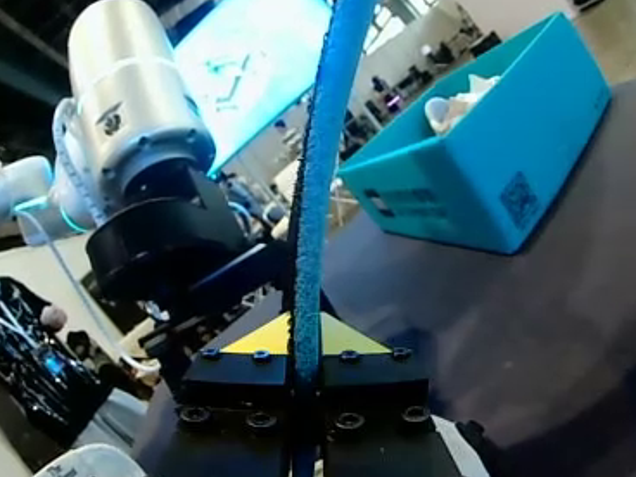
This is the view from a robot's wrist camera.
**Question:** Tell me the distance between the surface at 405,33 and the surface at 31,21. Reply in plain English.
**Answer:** About 6.25 m.

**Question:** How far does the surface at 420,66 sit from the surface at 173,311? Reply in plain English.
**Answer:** Around 6.78 m.

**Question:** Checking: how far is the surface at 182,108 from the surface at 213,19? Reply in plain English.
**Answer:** Just about 1.64 m.

